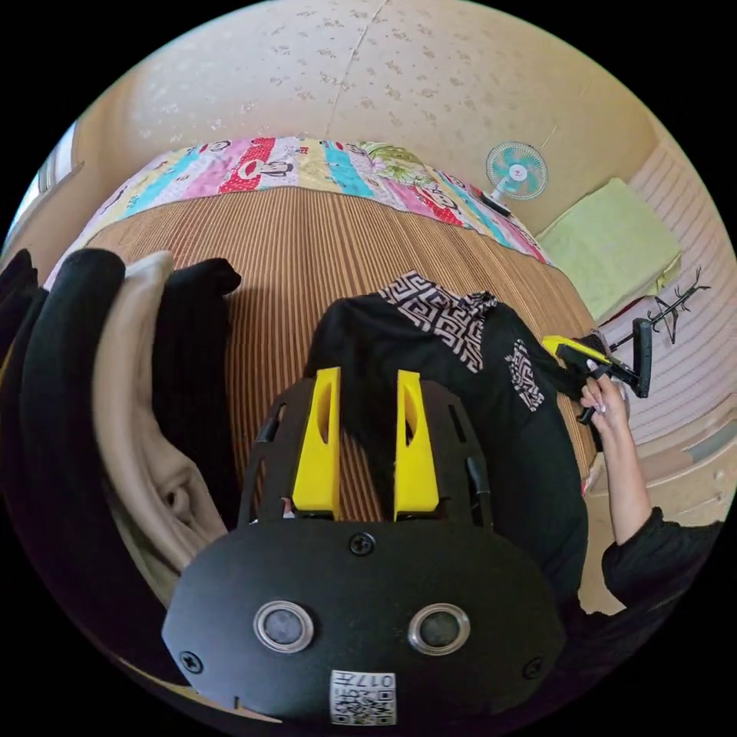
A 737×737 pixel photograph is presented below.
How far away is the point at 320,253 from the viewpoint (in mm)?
366

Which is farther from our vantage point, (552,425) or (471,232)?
(471,232)

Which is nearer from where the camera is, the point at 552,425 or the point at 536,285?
the point at 552,425

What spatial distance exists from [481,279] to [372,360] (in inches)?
17.57

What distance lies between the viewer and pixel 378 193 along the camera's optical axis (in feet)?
1.881

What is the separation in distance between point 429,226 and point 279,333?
571 millimetres

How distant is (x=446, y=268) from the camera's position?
18.90 inches

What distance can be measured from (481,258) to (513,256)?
0.961 ft

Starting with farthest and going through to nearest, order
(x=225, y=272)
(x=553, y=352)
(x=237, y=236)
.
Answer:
(x=553, y=352), (x=237, y=236), (x=225, y=272)

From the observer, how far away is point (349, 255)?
0.386 metres

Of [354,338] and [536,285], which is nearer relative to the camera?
[354,338]

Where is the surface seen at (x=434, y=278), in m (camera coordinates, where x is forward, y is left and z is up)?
(0.443, -0.139, 0.219)

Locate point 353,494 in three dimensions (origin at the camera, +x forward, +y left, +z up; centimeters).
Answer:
(23.3, 2.1, -13.8)

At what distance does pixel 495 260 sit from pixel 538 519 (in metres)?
0.756

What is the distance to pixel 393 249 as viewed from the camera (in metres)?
0.440

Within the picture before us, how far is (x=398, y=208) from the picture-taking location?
21.88 inches

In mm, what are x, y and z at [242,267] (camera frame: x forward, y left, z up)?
(304, 221, 186)

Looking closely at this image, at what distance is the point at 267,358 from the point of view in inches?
10.39

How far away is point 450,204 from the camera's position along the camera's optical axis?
73.5cm

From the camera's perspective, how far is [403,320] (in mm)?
337

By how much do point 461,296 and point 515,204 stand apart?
67.36 inches

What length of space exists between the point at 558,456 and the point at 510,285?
1.697 ft

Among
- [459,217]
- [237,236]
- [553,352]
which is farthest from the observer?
[459,217]
